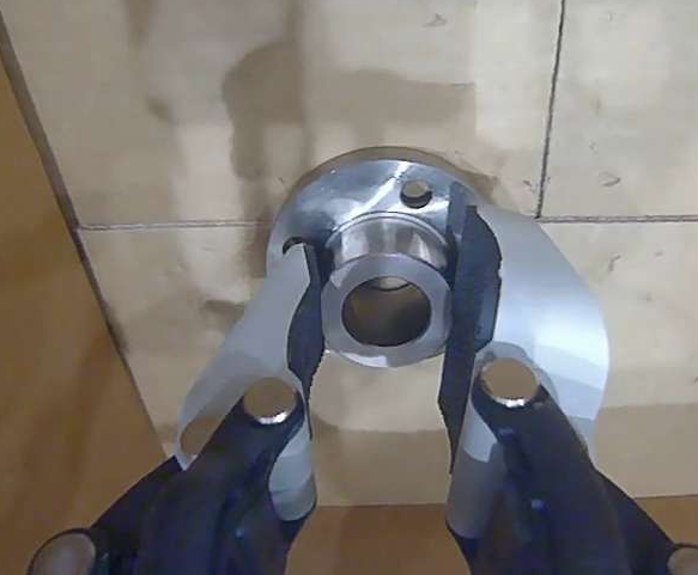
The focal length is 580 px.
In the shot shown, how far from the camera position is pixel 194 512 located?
0.078m

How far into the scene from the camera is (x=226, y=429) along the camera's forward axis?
3.56 inches

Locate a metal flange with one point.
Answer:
(358, 199)

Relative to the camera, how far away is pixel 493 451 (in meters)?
0.087

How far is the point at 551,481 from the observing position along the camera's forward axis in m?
0.077
